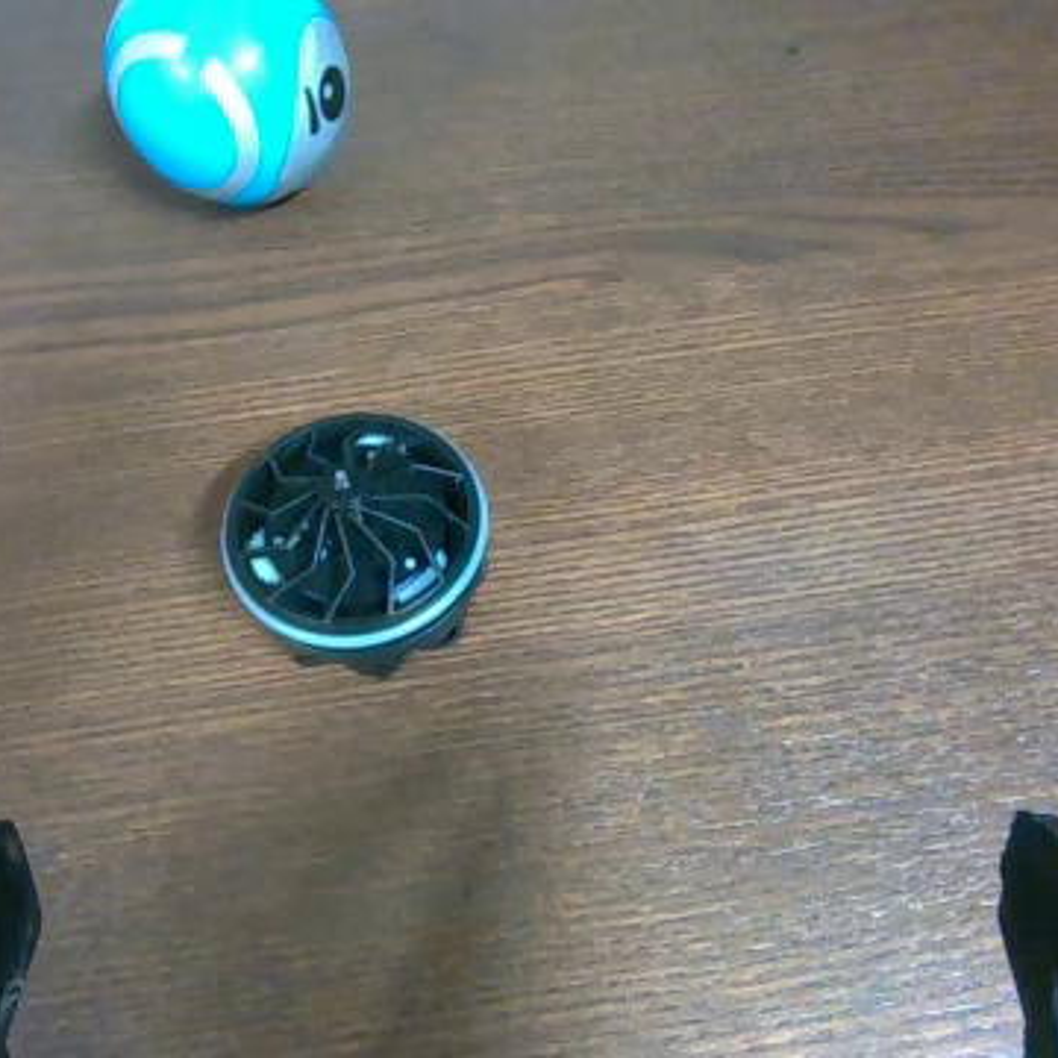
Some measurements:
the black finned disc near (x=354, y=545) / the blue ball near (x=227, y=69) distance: 12 cm.
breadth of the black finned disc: 5 cm.
